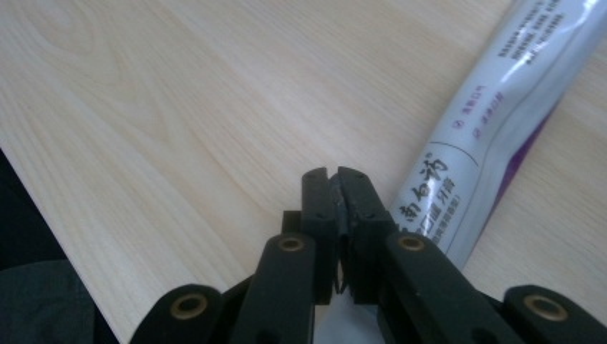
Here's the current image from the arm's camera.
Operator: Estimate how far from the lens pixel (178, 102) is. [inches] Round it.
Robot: 6 in
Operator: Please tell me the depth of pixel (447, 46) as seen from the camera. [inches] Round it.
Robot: 6 in
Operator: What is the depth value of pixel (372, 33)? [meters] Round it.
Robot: 0.16 m
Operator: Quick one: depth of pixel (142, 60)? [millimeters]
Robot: 165 mm
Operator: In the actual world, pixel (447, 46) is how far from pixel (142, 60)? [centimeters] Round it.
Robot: 16 cm
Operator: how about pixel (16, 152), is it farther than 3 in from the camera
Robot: Yes
